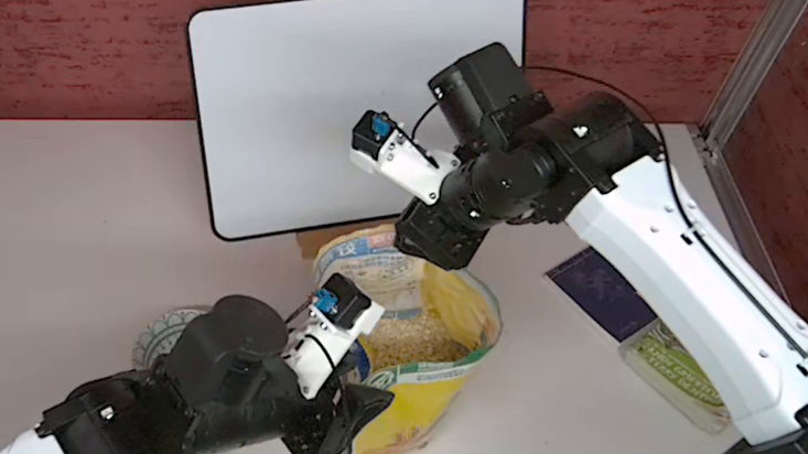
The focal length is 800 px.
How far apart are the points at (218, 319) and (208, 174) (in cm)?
47.0
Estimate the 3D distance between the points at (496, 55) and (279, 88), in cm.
37.9
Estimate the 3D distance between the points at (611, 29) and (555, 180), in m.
0.70
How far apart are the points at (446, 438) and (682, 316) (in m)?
0.46
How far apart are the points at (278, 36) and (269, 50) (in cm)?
1.8
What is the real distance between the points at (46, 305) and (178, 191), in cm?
25.9
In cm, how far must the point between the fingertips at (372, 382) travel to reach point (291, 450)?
10.6
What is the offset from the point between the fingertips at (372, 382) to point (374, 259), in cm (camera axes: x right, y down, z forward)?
1.0, -10.3, 8.5
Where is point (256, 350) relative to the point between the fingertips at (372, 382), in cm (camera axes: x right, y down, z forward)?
-9.2, -6.4, -18.7
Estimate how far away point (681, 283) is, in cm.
49.1
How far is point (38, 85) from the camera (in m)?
1.22
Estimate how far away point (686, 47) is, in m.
1.16
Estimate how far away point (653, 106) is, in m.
1.25
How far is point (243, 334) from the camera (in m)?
0.53
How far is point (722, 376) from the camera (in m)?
0.49
